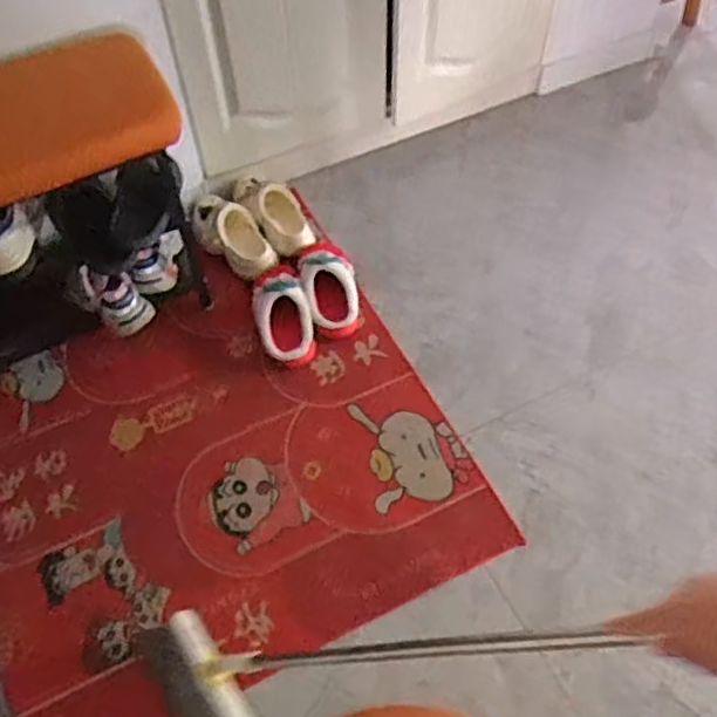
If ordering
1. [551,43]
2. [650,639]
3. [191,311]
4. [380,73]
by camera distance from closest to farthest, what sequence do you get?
[650,639] < [191,311] < [380,73] < [551,43]

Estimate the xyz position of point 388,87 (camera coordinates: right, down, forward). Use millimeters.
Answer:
(70, -638, 1675)

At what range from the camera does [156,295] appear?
140.5 cm

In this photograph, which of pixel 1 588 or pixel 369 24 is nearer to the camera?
pixel 1 588

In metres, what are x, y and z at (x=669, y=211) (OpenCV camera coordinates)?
(0.752, -0.355, 1.721)

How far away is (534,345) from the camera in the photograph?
4.718 ft

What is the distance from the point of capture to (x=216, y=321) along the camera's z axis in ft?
4.819

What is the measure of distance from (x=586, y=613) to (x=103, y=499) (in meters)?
0.858

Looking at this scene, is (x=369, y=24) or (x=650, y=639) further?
(x=369, y=24)

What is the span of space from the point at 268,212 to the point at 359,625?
899 mm

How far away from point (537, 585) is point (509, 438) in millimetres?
276

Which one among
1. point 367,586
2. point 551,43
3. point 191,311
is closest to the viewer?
point 367,586

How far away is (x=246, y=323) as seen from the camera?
1.498 m

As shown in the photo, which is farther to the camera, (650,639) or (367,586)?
(367,586)

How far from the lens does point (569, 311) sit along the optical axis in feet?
5.015

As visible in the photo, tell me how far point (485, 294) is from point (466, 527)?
537 millimetres

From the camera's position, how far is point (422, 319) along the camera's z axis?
4.776ft

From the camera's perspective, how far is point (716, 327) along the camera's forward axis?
1.471 meters

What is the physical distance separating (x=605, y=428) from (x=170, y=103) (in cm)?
97.2

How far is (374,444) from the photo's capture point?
1.338 meters

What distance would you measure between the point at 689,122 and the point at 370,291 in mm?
1022

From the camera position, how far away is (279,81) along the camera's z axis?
61.56 inches

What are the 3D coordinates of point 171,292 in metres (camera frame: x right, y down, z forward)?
(-0.374, -0.132, 1.424)
